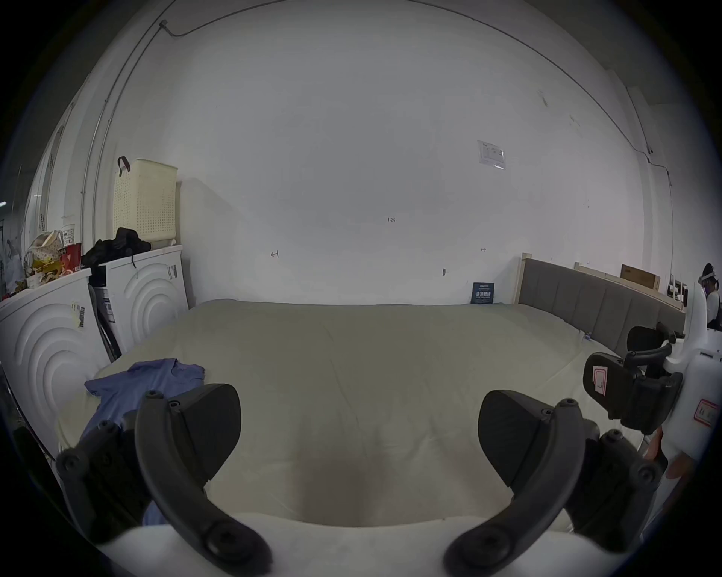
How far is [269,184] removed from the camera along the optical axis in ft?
3.338

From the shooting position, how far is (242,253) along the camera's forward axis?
3.621 ft

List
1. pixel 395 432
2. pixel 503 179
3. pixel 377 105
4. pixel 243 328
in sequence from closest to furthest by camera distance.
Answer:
pixel 395 432 < pixel 243 328 < pixel 377 105 < pixel 503 179

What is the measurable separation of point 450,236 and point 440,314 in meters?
0.472

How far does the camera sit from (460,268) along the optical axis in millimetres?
1209

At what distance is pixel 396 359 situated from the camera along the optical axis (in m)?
0.636

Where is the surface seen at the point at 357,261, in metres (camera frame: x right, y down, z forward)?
(-0.021, -0.152, 1.158)

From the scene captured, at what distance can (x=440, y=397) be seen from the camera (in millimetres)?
462

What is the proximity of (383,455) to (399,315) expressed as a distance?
72.8 cm

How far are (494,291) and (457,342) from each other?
777 millimetres

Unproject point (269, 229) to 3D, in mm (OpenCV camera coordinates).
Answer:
(-508, -332, 1082)

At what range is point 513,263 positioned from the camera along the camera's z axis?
1.218 meters

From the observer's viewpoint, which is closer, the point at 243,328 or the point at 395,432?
the point at 395,432

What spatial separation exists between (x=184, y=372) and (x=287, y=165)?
3.533 ft

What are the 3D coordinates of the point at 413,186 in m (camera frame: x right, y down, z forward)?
(0.288, -0.571, 1.070)

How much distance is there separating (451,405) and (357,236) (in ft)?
3.021

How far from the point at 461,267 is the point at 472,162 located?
670 millimetres

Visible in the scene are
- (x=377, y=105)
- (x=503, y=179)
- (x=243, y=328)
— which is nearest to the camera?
(x=243, y=328)

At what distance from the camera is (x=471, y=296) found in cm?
126.0

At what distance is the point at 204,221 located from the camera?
3.384 ft

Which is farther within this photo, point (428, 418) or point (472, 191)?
point (472, 191)

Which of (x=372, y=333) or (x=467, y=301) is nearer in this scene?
(x=372, y=333)

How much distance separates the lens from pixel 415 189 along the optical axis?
3.529 ft
